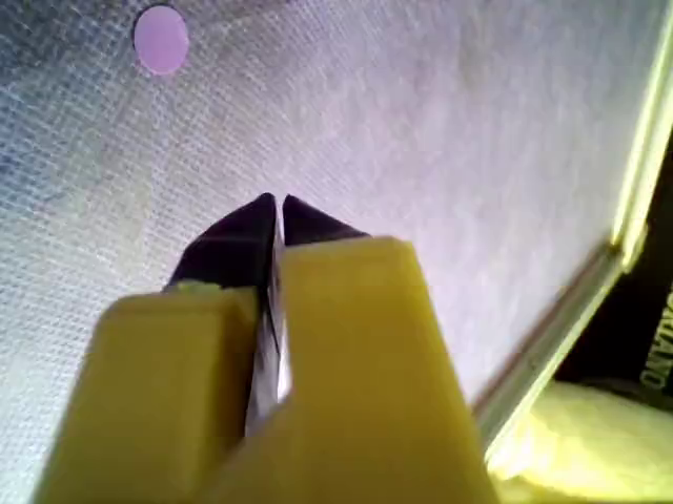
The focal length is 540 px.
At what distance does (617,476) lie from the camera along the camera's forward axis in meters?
0.511

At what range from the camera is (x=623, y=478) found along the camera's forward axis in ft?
1.673

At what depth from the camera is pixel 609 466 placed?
1.687 ft

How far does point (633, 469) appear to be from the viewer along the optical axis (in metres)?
0.508
